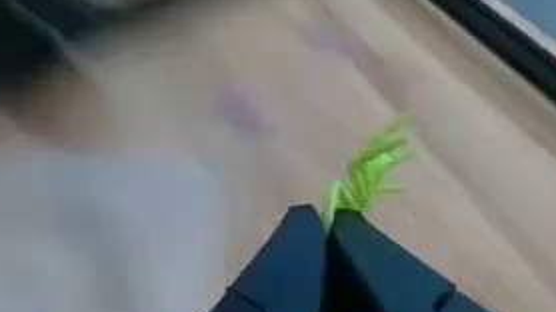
Prompt: Any idea how far the surface at (207, 107) is from the surface at (495, 191)?
A) 9.6 inches
B) 19.2 inches
Response: A

Prompt: Any idea how far the surface at (95, 271) is from the surface at (339, 281)?
A) 8.9 inches
B) 15.9 inches
C) 28.4 inches
Response: B

Prompt: Are the camera and the surface at (495, 191) separated by more than 9.5 inches?
A) No
B) Yes
Response: B

